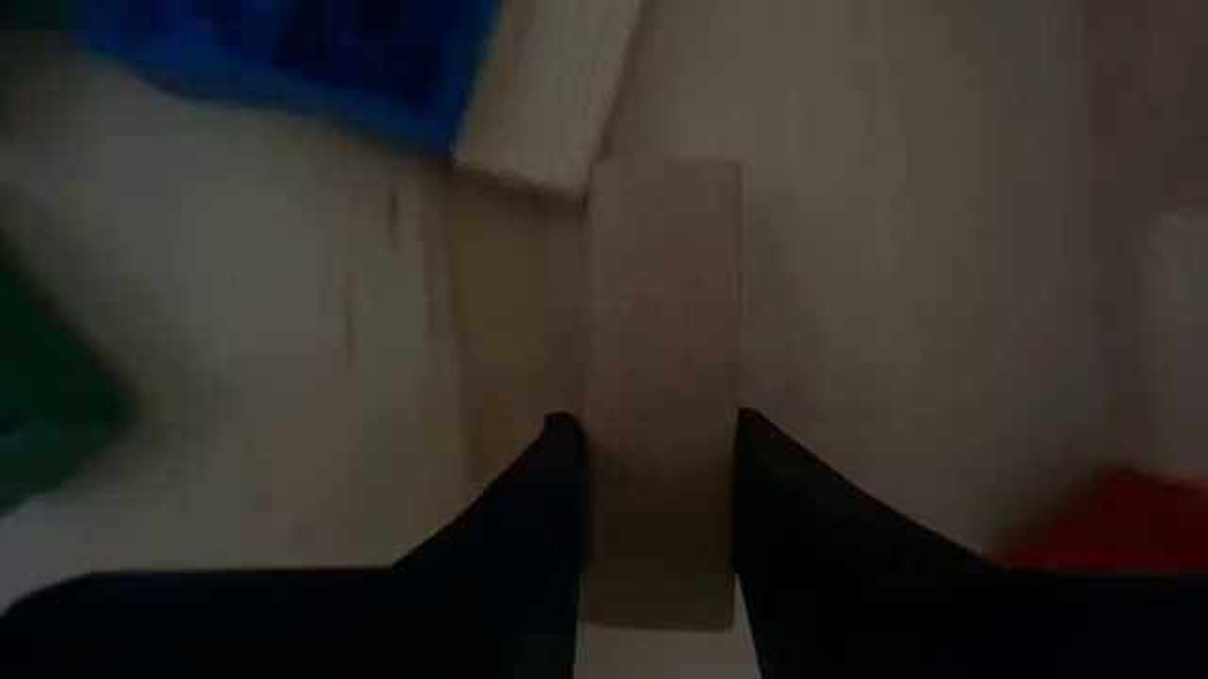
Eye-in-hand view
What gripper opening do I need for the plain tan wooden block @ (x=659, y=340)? 2.4 cm
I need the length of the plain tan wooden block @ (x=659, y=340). 7.5 cm
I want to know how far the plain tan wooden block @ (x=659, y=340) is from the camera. 9.5 cm
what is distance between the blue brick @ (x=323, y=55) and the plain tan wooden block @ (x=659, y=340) 7.2 cm
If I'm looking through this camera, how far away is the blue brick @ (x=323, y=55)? 9.9 cm
